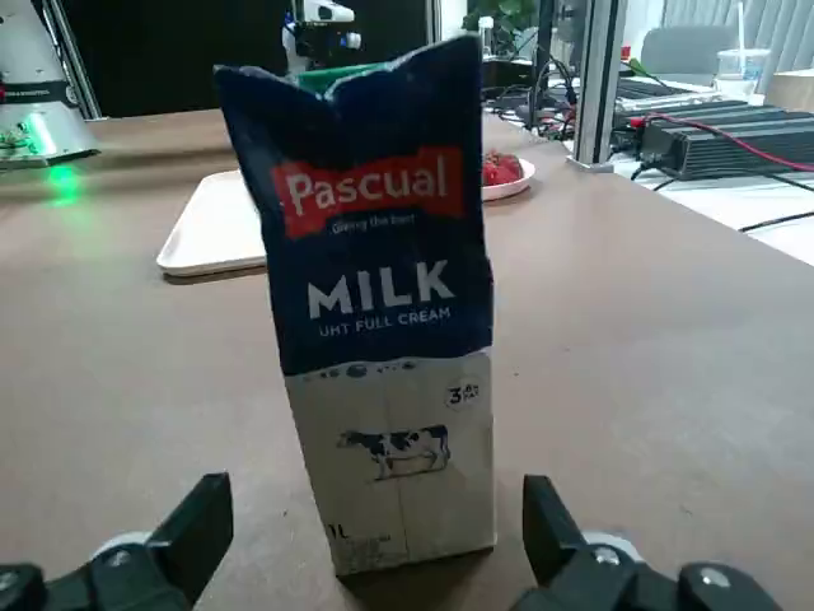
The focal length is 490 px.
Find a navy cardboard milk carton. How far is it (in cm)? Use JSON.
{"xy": [363, 171], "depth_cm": 13.1}
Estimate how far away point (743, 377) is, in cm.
30.4
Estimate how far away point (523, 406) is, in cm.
29.4
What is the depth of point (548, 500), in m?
0.121
